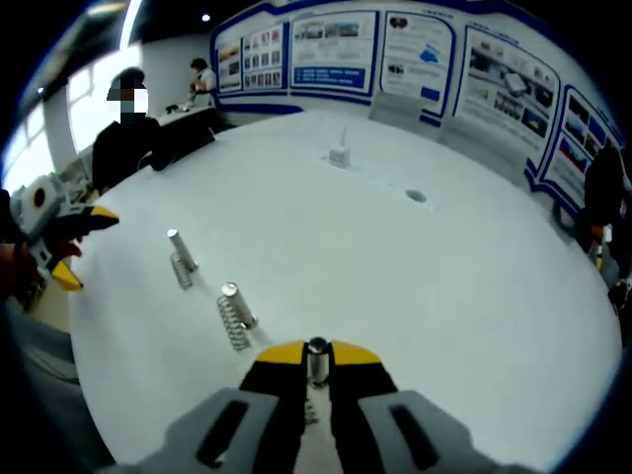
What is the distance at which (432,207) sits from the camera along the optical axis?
323 mm

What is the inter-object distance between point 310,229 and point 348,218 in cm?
5.7

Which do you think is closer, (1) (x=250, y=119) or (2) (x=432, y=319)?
(2) (x=432, y=319)

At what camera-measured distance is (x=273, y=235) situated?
25.4cm

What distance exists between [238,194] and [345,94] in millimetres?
2228

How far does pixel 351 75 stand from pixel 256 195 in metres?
2.21

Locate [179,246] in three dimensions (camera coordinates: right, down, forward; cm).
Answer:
(-14.6, 0.2, 18.0)

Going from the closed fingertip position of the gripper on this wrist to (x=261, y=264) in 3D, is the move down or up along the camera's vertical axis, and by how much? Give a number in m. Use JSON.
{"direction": "up", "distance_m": 0.040}

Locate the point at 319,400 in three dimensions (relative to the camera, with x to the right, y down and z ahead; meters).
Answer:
(0.000, 0.122, 0.128)

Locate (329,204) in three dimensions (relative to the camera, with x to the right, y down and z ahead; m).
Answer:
(0.015, -0.059, 0.306)

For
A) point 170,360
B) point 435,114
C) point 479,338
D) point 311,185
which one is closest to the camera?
point 170,360

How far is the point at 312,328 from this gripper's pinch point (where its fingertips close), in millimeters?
51

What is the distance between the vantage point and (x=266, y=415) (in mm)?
45

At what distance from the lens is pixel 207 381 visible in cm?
12.8

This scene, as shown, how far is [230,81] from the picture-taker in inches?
106.25

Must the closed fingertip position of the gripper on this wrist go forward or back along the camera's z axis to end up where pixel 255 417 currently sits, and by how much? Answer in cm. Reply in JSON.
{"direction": "back", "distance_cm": 8.1}

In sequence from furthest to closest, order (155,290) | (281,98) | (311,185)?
1. (281,98)
2. (311,185)
3. (155,290)

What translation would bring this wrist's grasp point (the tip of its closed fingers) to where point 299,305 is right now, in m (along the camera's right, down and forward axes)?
(-0.023, -0.004, 0.064)

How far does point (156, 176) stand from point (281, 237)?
44.0 cm

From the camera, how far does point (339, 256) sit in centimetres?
23.6

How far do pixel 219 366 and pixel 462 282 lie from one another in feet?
0.92

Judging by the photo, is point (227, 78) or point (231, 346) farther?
point (227, 78)

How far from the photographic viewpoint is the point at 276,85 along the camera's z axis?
2268 mm

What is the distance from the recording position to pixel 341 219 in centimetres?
28.2

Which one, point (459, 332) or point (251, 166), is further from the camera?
point (251, 166)

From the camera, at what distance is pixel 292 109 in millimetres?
2404
